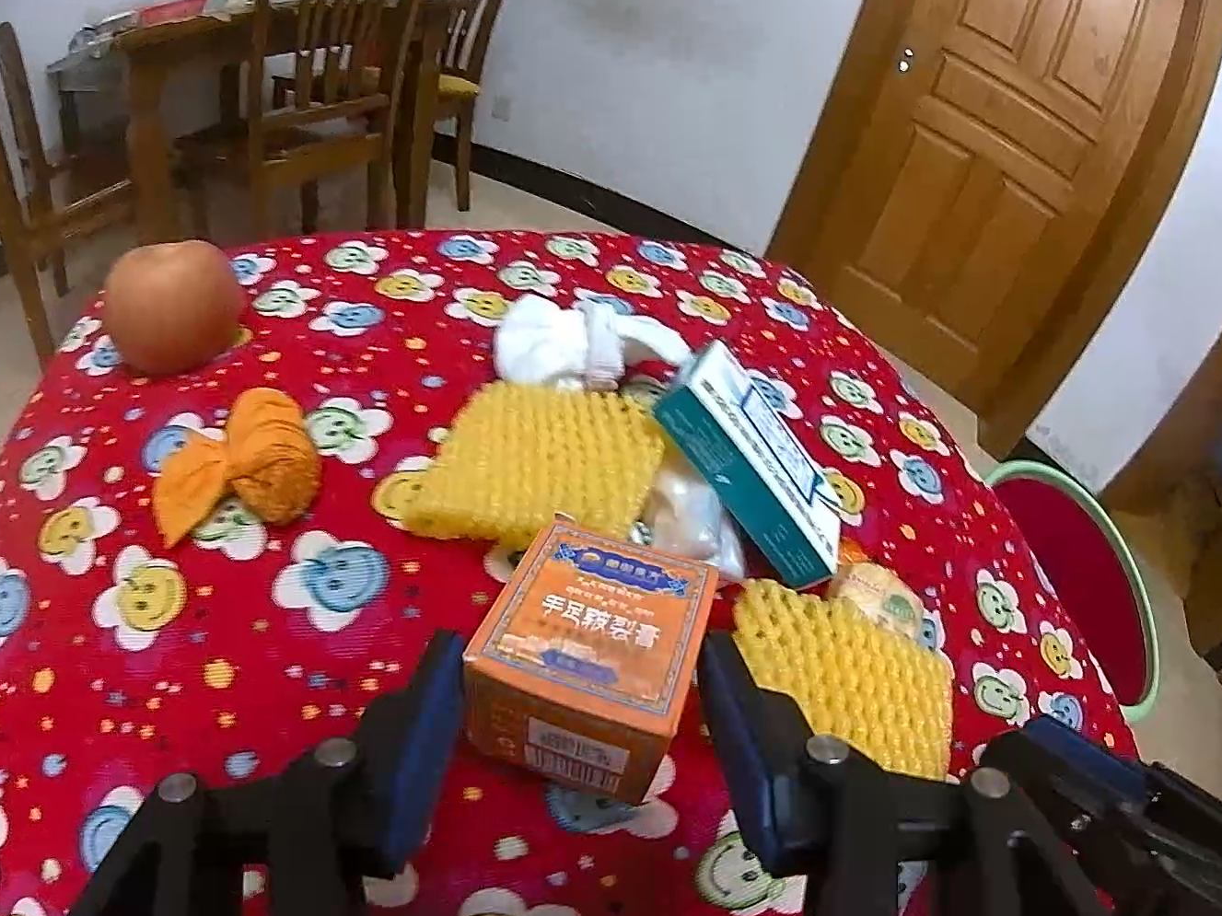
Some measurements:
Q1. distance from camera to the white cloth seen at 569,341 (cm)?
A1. 23.3

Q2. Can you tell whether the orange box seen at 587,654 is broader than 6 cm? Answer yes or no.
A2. no

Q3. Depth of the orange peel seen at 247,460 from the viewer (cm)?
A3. 16.8

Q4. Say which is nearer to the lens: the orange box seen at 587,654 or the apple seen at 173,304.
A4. orange box

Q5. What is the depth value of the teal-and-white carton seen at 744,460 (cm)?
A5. 18.3

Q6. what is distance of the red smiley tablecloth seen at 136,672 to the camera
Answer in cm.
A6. 13.0

